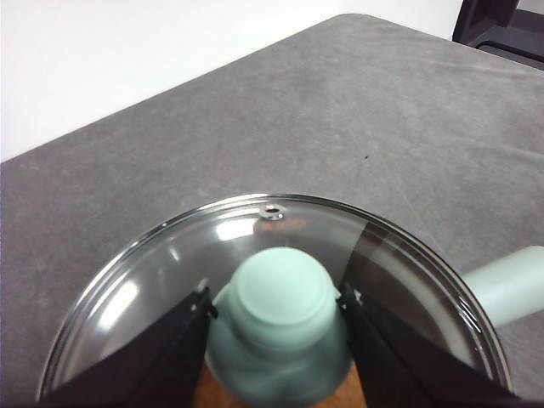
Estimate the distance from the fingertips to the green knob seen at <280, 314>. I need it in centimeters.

about 1.8 centimeters

